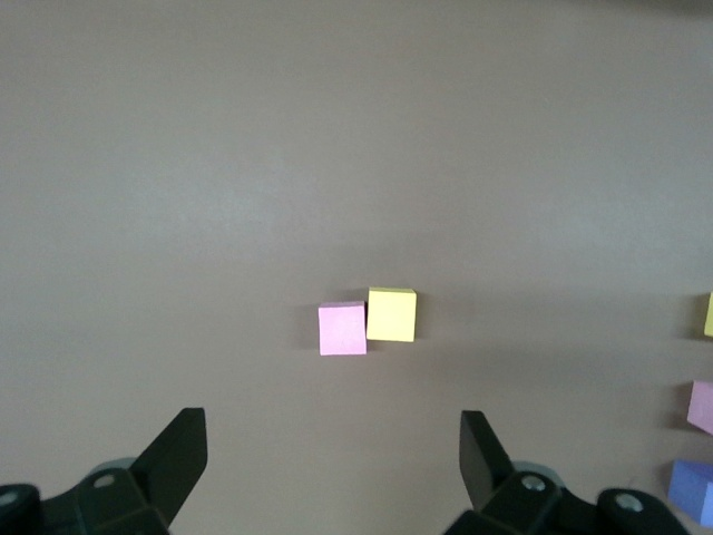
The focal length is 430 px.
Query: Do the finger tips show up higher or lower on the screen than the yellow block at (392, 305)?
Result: lower
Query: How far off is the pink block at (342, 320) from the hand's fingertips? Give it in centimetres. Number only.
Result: 39.1
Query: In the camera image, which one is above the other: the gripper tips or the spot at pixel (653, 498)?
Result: the gripper tips
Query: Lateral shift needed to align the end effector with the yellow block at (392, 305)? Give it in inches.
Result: right: 2.0
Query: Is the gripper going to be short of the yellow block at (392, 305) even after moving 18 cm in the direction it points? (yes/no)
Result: yes
